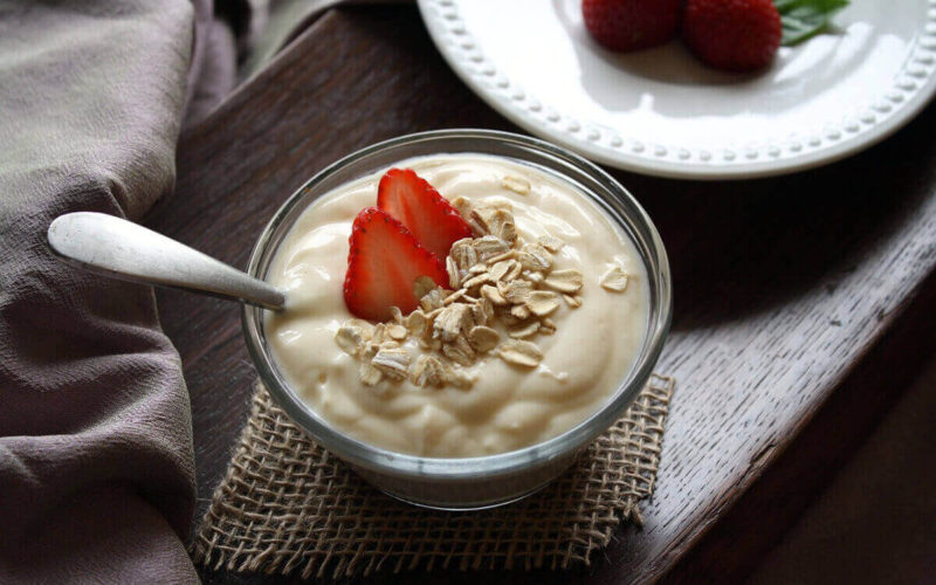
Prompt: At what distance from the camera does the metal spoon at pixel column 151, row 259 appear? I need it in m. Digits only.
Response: 0.372

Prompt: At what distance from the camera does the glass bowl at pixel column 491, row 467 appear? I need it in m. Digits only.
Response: 0.367

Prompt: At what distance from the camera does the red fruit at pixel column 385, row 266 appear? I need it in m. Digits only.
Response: 0.394

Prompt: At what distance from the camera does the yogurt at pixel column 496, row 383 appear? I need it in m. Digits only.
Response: 0.379

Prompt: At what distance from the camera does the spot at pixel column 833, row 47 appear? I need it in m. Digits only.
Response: 0.518

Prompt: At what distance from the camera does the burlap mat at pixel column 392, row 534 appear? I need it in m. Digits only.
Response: 0.404

